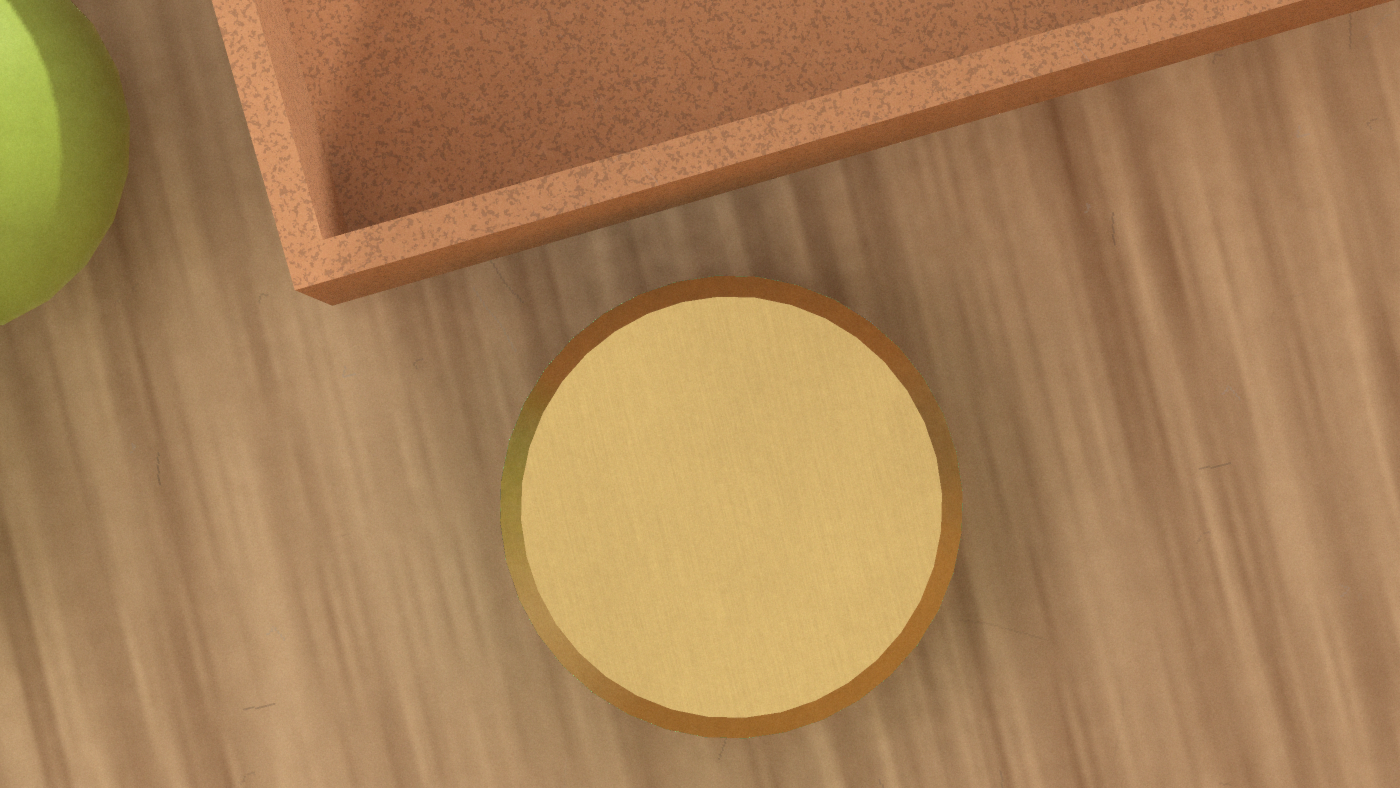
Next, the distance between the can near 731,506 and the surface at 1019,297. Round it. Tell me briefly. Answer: Estimated: 0.08 metres.
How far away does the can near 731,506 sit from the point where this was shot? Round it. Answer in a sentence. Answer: The can near 731,506 sits about 0.77 metres away.
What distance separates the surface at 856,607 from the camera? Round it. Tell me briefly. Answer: Estimated at 0.77 metres.
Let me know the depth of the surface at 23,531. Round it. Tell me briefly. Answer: 0.80 metres.
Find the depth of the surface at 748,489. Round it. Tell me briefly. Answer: 0.77 metres.
